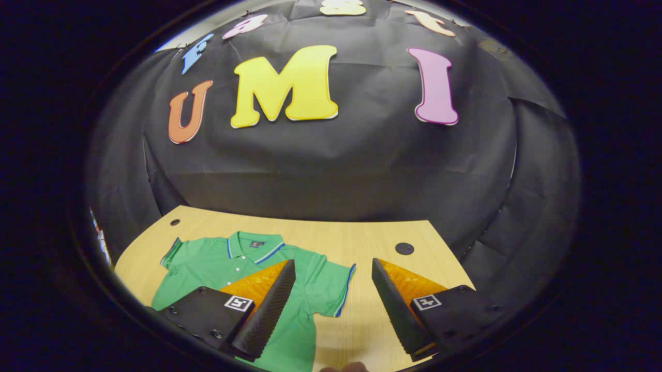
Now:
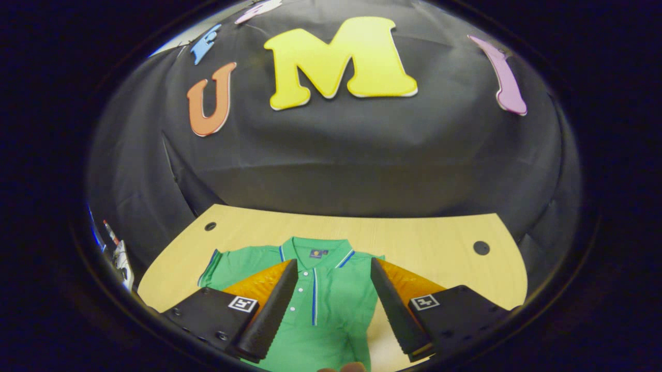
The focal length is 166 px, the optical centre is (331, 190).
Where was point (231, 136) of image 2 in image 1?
[199, 145]
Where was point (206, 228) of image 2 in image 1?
[171, 223]
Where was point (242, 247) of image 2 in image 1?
[198, 238]
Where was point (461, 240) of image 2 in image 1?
[382, 241]
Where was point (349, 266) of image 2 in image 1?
[279, 255]
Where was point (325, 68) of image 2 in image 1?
[272, 96]
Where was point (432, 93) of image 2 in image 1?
[351, 114]
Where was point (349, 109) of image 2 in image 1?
[285, 129]
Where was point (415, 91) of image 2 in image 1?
[335, 114]
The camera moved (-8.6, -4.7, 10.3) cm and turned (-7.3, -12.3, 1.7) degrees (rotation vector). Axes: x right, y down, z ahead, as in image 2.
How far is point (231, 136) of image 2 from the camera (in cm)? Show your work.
Same point in image 1: (199, 145)
Lens distortion: too large to triangulate
Estimated depth ≈ 42.6 cm
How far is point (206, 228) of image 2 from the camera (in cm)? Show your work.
Same point in image 1: (171, 223)
Lens distortion: too large to triangulate
Estimated depth ≈ 47.8 cm
